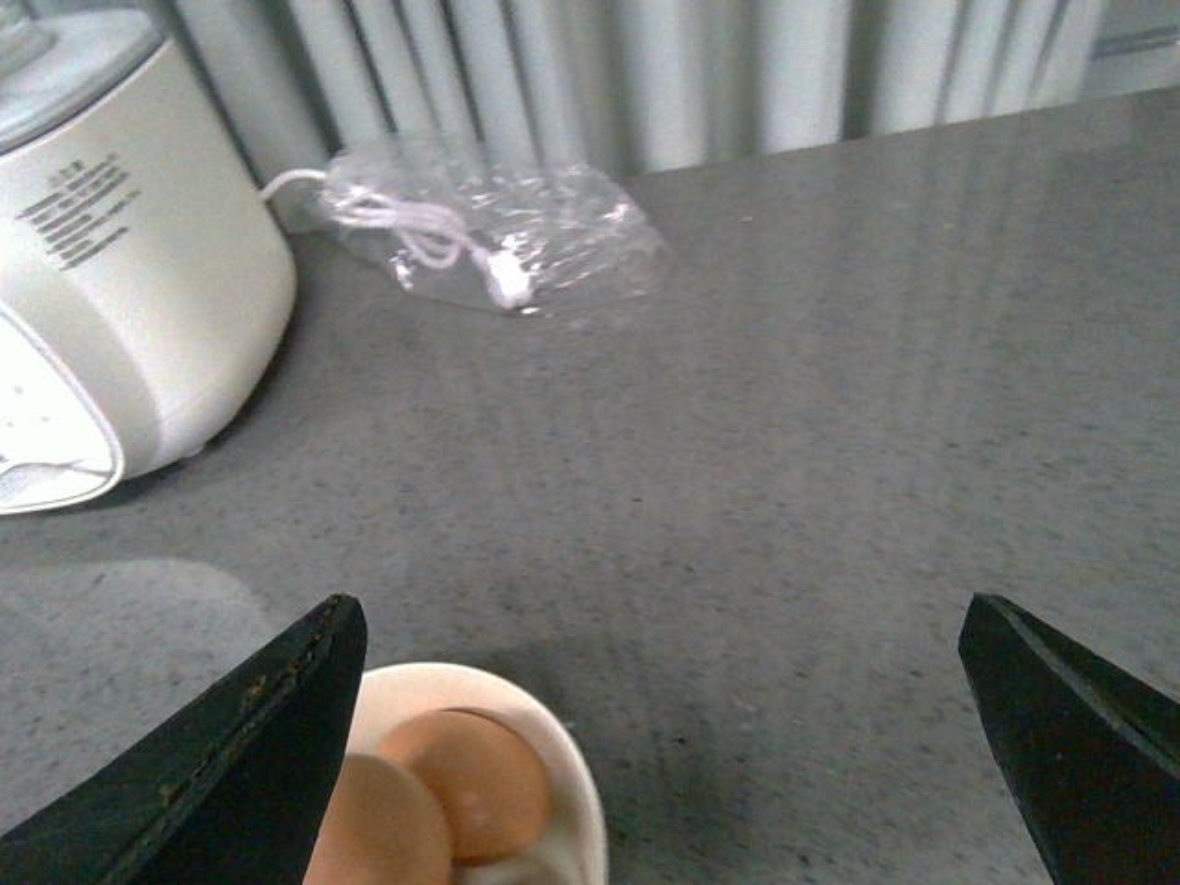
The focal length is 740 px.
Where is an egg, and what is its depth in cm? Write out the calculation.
Position in the image: (482, 769)
Opposite edges: (428, 713), (523, 846)
Span in pixels = √((523 - 428)² + (846 - 713)²) = 163 px
Actual span ≈ 4.6 cm
Depth = focal length × actual span / span in pixels = 740 × 4.6 / 163 = 20.9 cm
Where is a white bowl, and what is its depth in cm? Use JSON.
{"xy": [566, 856], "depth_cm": 20.4}
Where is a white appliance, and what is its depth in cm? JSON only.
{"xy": [150, 271], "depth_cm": 31.2}
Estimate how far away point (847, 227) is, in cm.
45.2
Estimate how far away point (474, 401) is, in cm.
38.7
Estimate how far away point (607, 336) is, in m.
0.41
